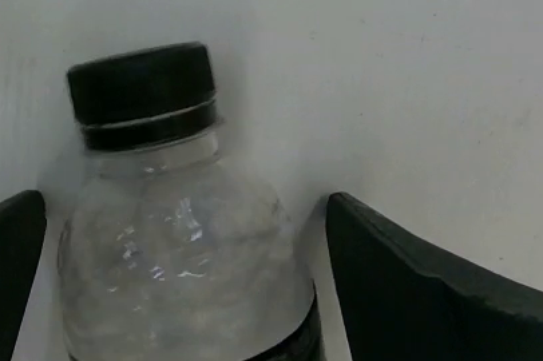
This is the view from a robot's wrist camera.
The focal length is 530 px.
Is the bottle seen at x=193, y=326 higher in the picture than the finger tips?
no
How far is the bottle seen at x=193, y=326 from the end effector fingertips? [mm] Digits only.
47
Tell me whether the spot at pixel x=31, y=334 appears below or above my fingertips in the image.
below
